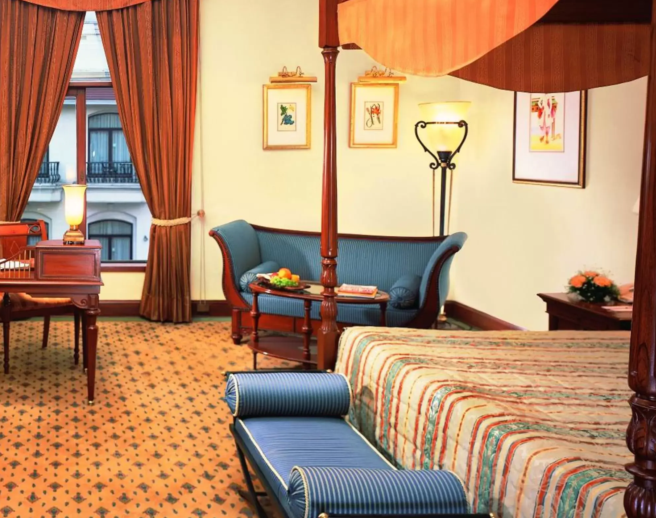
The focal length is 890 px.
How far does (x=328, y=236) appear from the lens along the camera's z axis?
15.7ft

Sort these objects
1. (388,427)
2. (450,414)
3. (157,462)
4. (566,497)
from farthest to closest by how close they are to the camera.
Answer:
(157,462)
(388,427)
(450,414)
(566,497)

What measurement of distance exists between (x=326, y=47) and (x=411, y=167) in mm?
4821

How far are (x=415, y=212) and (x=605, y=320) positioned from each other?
4191 millimetres

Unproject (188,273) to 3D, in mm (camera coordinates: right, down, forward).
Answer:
(-1403, 147, 8975)

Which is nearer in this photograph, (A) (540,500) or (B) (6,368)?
(A) (540,500)

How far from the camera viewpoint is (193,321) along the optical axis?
8.99m

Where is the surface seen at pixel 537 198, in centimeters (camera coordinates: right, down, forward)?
(178, -51, 757)

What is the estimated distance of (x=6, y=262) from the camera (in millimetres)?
6213

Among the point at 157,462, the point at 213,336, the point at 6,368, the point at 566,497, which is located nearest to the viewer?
the point at 566,497

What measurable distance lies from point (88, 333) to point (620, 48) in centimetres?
378

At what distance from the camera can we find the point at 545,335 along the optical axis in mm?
4649

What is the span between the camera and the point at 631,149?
618 cm

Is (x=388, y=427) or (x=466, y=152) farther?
(x=466, y=152)

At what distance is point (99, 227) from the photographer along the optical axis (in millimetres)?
9470

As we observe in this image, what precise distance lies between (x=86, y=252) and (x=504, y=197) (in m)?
3.97

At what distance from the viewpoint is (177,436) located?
17.7 ft

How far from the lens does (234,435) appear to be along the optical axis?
4.29 meters

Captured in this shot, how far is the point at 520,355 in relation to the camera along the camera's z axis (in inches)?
162

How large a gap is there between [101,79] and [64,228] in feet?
5.39

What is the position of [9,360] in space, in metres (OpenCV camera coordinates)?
(-2.52, 0.80, 7.07)

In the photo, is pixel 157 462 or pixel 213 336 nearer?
pixel 157 462

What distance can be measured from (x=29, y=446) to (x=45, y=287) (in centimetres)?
113
